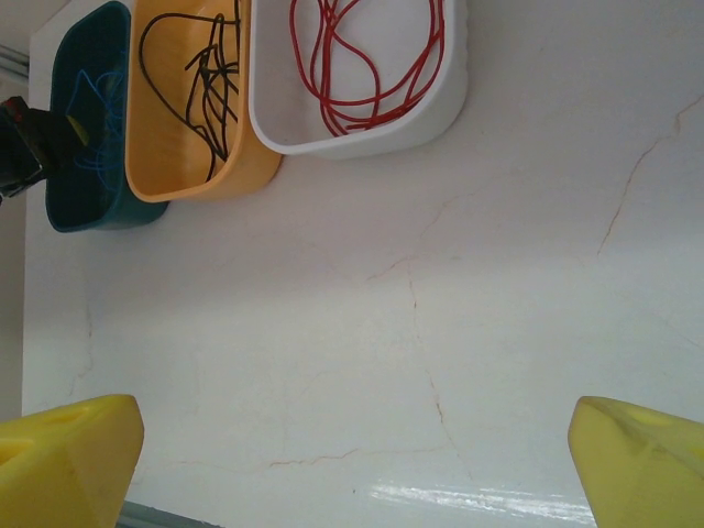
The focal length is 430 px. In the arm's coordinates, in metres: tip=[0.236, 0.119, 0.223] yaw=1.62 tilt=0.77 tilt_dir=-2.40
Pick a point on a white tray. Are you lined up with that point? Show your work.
White tray: pixel (389, 28)
Going straight down, the gripper lands at: (531, 347)
Offset right in the picture ~ -0.094 m
Offset up in the picture ~ 0.245 m
Picture right, in the arm's axes = (cos(yaw), sin(yaw)) = (cos(1.62), sin(1.62)) = (-0.049, 0.999)
Picture up, in the arm's axes = (-sin(yaw), cos(yaw)) = (-0.999, -0.049)
Move = offset right * picture right + offset up * picture up = -0.094 * (-0.049, 0.999) + 0.245 * (-0.999, -0.049) = (-0.240, -0.106) m
Target = tip + move = (0.236, 0.119) + (-0.240, -0.106) = (-0.004, 0.013) m
Length of the move = sqrt((-0.240)**2 + (-0.106)**2) = 0.262 m
Lined up (within 0.02 m)? 0.262 >= 0.02, so no
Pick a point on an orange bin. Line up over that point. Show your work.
Orange bin: pixel (169, 160)
Going straight down, the gripper lands at: (531, 347)
Offset right in the picture ~ -0.340 m
Offset up in the picture ~ 0.177 m
Picture right, in the arm's axes = (cos(yaw), sin(yaw)) = (cos(1.62), sin(1.62)) = (-0.049, 0.999)
Picture up, in the arm's axes = (-sin(yaw), cos(yaw)) = (-0.999, -0.049)
Move = offset right * picture right + offset up * picture up = -0.340 * (-0.049, 0.999) + 0.177 * (-0.999, -0.049) = (-0.160, -0.348) m
Target = tip + move = (0.236, 0.119) + (-0.160, -0.348) = (0.076, -0.229) m
Length of the move = sqrt((-0.160)**2 + (-0.348)**2) = 0.383 m
Lined up before the move (within 0.02 m)? 0.383 >= 0.02, so no
